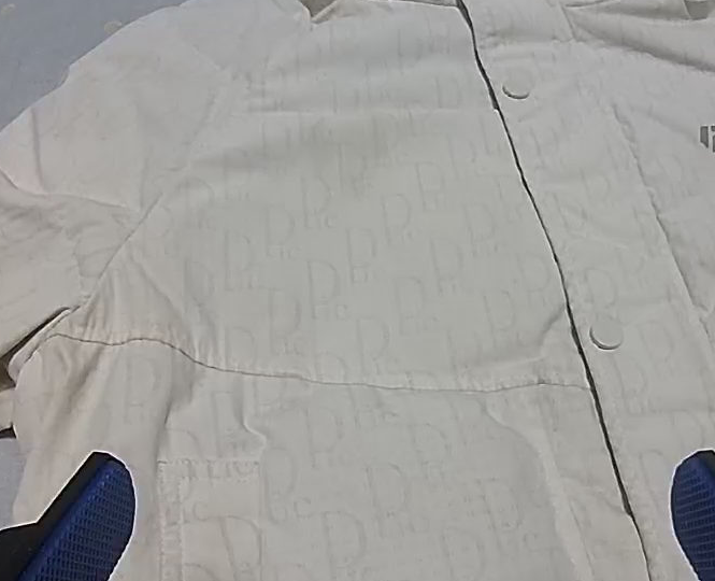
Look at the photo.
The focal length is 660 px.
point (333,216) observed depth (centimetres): 31.3
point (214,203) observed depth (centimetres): 31.3
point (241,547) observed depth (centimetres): 22.6
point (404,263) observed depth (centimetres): 29.9
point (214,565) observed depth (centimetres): 22.1
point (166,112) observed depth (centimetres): 34.3
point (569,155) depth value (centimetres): 33.2
